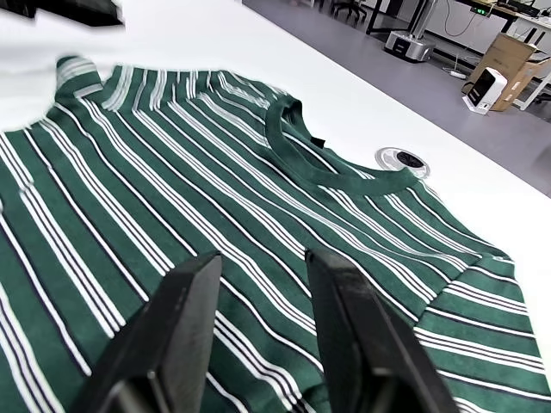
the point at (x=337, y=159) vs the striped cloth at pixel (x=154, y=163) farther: The point at (x=337, y=159).
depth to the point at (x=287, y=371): 12.5 centimetres.
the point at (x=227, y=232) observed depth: 17.8 centimetres.
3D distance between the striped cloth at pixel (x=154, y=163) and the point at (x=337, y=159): 16.2 centimetres.
